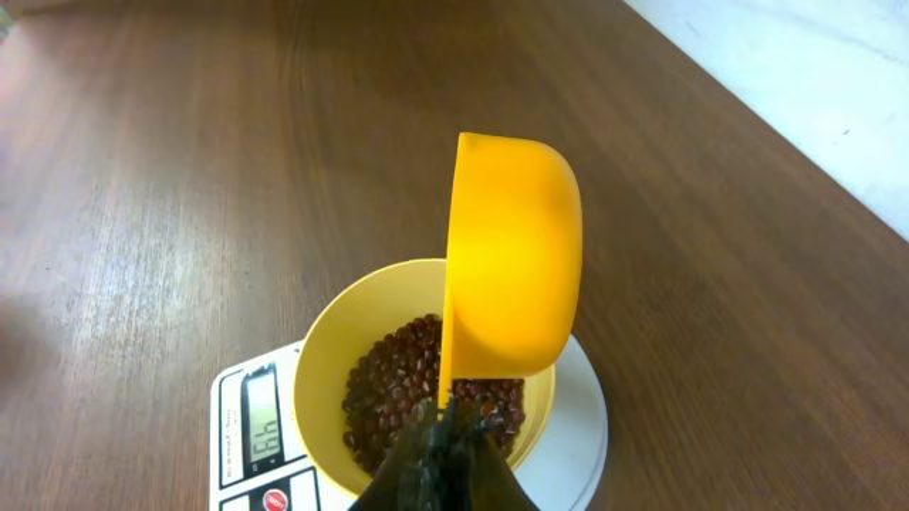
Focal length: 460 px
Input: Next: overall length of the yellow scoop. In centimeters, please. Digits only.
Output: 5.5
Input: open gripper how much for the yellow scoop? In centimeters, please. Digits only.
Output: 2.8
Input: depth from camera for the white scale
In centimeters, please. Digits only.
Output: 24.8
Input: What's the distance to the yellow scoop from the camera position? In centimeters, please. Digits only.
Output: 9.4
